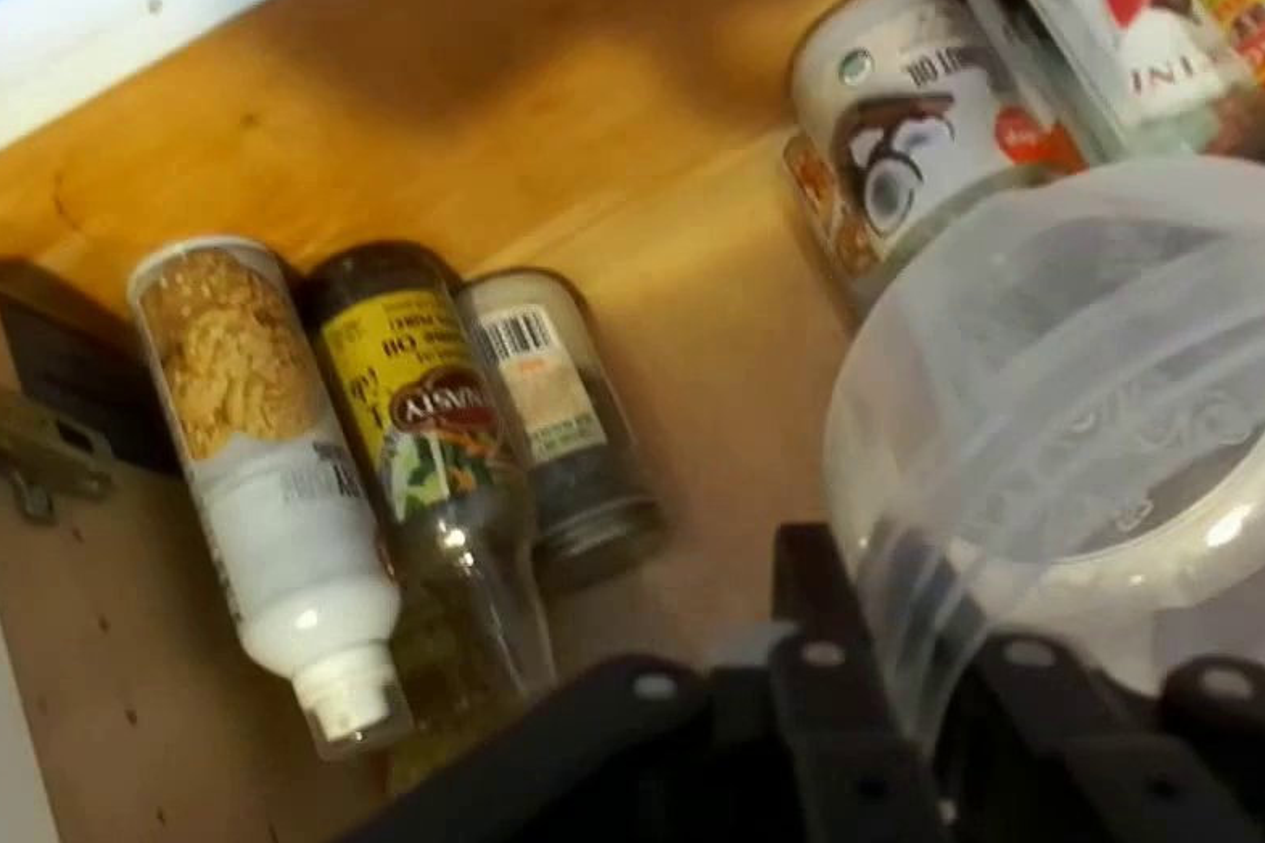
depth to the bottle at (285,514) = 402 millimeters
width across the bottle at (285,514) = 54 millimeters
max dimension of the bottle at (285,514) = 195 millimeters
